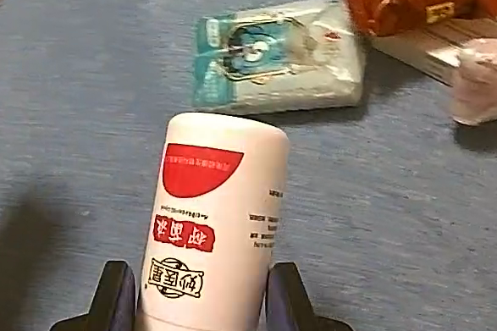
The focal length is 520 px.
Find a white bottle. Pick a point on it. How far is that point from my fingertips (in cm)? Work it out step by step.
Where the fingertips would meet: at (197, 283), depth ≈ 12.9 cm
White bottle: at (221, 178), depth ≈ 10.9 cm
Forward = object depth - fingertip depth = 10.9 - 12.9 = -2.0 cm
Right of the fingertips ≈ 0.5 cm
Down from the fingertips ≈ -2.9 cm
Total distance = sqrt(forward^2 + right^2 + down^2) = sqrt((-2.0)^2 + 0.5^2 + (-2.9)^2) = 3.6 cm
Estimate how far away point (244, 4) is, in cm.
27.9
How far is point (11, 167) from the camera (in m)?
0.28
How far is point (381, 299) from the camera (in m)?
0.18
